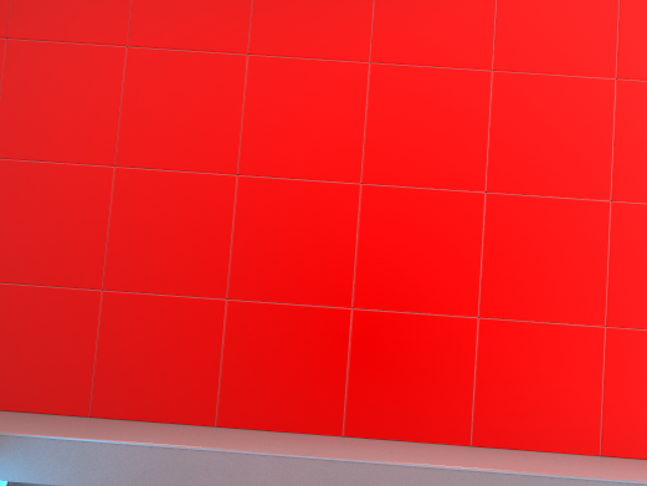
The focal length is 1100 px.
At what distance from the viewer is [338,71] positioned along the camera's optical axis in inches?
176

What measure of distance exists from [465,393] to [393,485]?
892 millimetres

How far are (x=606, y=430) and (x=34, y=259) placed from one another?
2359mm

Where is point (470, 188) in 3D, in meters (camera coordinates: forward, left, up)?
(4.40, -0.59, 0.22)

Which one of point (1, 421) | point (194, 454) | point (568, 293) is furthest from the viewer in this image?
point (568, 293)

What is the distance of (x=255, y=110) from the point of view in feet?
14.6

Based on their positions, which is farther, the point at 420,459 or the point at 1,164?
the point at 1,164

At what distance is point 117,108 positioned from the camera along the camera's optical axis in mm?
4483

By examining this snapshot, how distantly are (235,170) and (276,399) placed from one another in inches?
36.4

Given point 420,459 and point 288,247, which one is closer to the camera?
point 420,459

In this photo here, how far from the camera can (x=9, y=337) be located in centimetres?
442

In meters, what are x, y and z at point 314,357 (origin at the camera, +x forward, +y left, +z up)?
(4.36, 0.03, -0.45)

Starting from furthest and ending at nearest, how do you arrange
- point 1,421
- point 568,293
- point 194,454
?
point 568,293 > point 1,421 > point 194,454

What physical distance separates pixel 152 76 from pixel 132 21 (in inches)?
9.7

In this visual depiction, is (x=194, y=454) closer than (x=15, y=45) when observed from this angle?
Yes

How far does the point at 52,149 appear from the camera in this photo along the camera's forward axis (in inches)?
176

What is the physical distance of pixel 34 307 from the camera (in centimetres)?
442

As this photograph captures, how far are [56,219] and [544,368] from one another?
2.03 metres

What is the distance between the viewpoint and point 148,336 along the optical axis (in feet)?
14.4

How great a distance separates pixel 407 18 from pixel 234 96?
779 millimetres

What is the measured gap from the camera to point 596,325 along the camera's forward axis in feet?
14.2

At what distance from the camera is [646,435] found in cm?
429

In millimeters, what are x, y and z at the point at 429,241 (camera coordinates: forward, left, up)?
(4386, -421, 6)
